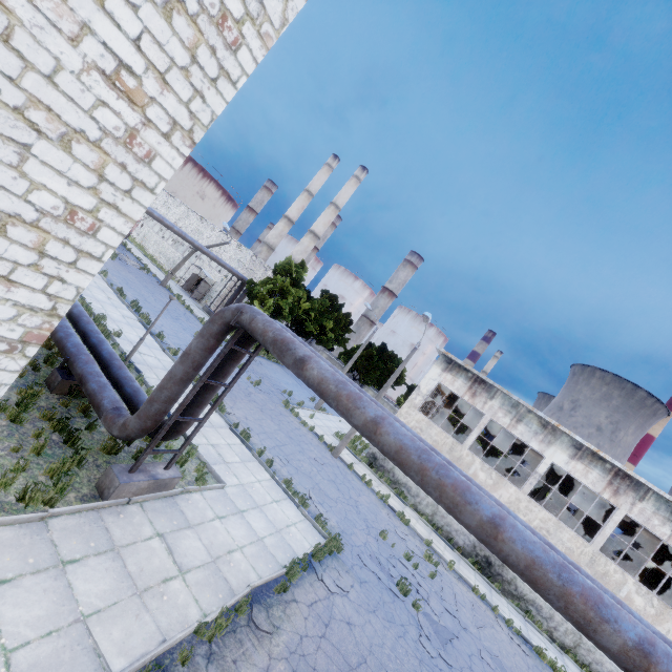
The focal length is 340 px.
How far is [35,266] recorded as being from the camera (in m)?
4.46

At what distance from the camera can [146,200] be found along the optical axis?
4996mm

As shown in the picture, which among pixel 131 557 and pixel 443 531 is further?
pixel 443 531

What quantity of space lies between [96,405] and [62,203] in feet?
19.3

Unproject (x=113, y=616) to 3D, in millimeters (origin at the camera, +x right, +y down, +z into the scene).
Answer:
(-3674, 4647, 5559)

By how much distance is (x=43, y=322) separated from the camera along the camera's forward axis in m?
4.90

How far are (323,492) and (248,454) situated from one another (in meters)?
4.02

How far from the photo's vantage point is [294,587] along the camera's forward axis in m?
8.93

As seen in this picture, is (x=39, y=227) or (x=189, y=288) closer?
(x=39, y=227)

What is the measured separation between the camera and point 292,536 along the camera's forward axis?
1087 centimetres

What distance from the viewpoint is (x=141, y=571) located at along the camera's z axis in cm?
656

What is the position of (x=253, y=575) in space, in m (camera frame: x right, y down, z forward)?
(-2.05, 5.96, 8.34)

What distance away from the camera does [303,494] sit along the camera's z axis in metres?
13.1

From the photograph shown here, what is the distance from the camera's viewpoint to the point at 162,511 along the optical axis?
8188 mm

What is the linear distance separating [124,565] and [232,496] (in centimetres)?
428

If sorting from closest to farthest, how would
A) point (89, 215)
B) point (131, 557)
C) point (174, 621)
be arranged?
1. point (89, 215)
2. point (174, 621)
3. point (131, 557)

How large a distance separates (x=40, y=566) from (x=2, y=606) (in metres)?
0.74

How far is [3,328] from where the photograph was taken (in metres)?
4.59

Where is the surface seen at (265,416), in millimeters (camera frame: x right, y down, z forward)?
(-4028, 4565, 19094)

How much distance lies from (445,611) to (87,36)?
1838 cm

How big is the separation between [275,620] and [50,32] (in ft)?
34.7

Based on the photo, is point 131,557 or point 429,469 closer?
point 429,469

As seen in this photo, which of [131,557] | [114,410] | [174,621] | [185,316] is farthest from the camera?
[185,316]
